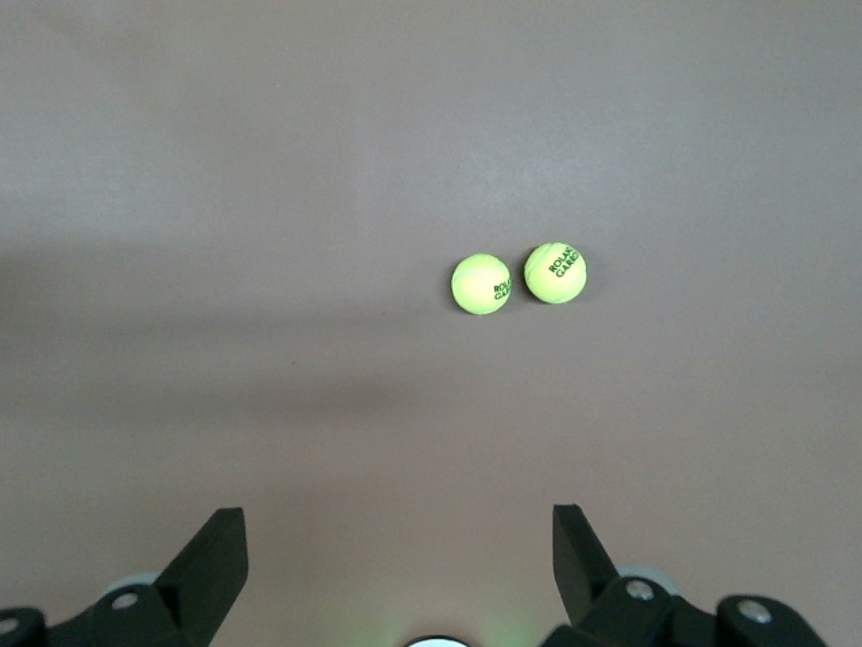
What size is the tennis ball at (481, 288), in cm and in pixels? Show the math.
Actual size ~ 6.6 cm
Endpoints: (481, 254), (481, 313)
Size in pixels = 313 - 254 = 59 px
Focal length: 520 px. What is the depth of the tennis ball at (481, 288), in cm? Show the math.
Depth = focal length * actual size / size in pixels = 520 * 6.6 / 59 = 58.2 cm
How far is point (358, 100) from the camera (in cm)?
59.5
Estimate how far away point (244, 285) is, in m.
0.636
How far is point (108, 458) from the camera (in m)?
0.681
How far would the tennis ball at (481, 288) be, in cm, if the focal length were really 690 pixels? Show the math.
Depth = focal length * actual size / size in pixels = 690 * 6.6 / 59 = 77.2 cm
